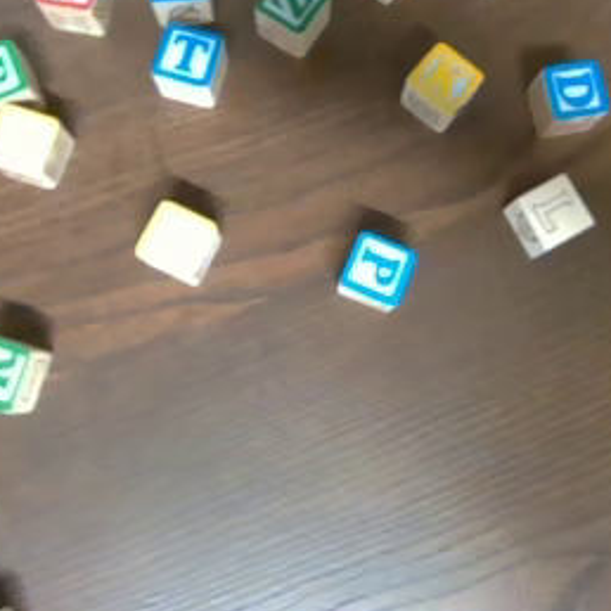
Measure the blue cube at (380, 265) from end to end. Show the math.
Actual size ≈ 3.2 cm
Edge pixels: (365, 304), (390, 243)
Apparent size = sqrt((390 - 365)^2 + (304 - 243)^2) = 66 px
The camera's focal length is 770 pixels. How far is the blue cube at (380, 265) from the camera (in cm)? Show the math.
Depth = focal length * actual size / apparent size = 770 * 3.2 / 66 = 37.3 cm
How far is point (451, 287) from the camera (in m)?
0.408
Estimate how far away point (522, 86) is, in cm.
43.6
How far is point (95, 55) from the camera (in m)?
0.421
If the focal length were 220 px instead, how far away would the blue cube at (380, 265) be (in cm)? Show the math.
Depth = focal length * actual size / apparent size = 220 * 3.2 / 66 = 10.7 cm
